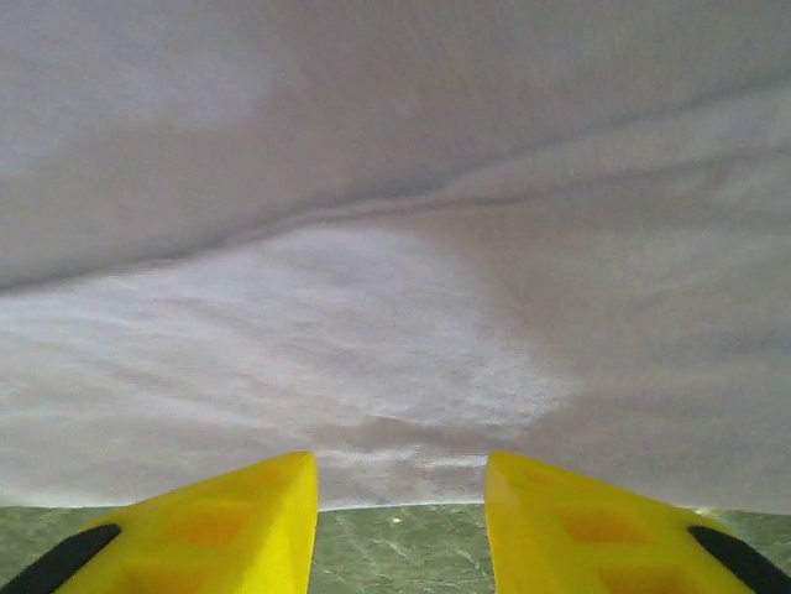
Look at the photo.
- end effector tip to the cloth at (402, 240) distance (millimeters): 52
